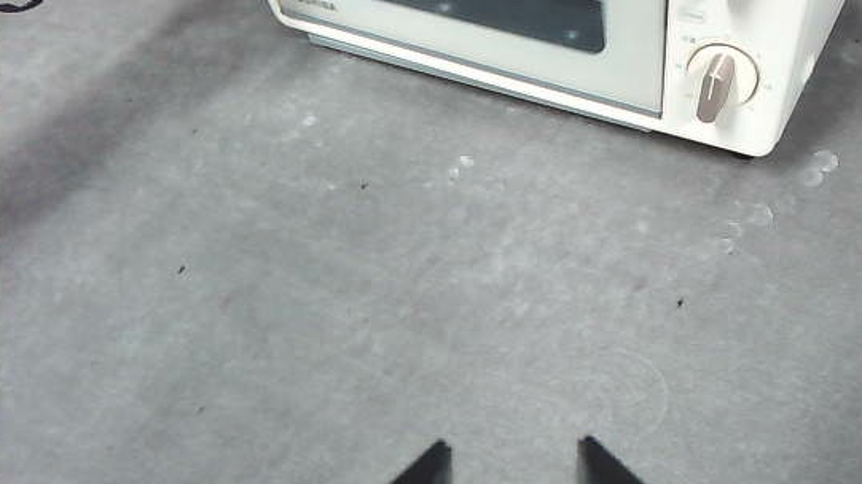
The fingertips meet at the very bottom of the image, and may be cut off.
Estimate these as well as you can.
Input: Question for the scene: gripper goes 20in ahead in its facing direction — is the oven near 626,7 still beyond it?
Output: no
